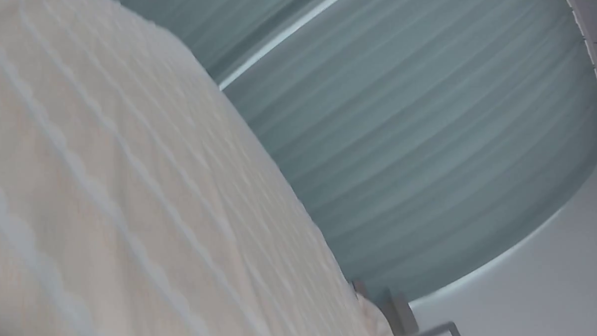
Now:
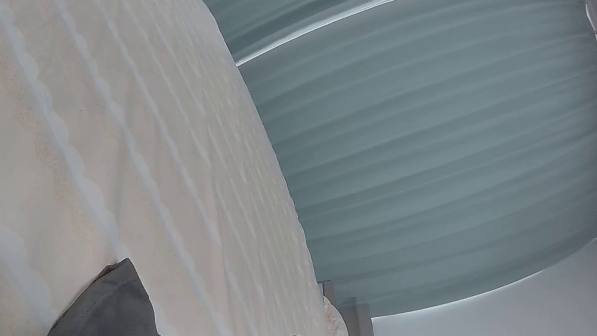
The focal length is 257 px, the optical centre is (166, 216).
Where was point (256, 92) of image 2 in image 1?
[246, 107]
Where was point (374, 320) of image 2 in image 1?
[412, 305]
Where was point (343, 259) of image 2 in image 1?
[366, 251]
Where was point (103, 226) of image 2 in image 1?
[110, 218]
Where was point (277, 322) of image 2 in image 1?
[313, 317]
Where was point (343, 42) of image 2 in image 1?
[312, 41]
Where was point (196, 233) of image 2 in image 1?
[207, 228]
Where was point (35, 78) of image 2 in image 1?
[30, 97]
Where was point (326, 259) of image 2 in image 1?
[349, 256]
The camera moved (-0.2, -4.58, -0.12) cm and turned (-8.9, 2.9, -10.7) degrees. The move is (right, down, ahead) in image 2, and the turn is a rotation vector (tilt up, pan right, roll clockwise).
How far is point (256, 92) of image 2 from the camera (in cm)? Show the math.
Same point in image 1: (246, 107)
Lens distortion: too large to triangulate
Estimated depth ≈ 120.4 cm
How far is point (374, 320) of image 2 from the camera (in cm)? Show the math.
Same point in image 1: (412, 305)
Lens distortion: too large to triangulate
Estimated depth ≈ 137.2 cm
